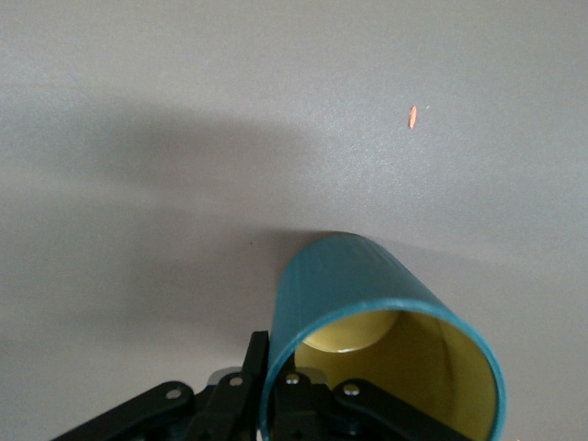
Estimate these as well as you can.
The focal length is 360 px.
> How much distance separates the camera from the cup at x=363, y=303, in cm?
11.1
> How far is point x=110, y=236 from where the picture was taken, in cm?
19.2
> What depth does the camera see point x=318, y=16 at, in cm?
17.7
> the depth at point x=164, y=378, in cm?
21.1
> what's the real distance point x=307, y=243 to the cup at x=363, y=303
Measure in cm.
9.1
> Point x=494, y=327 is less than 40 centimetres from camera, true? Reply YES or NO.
YES
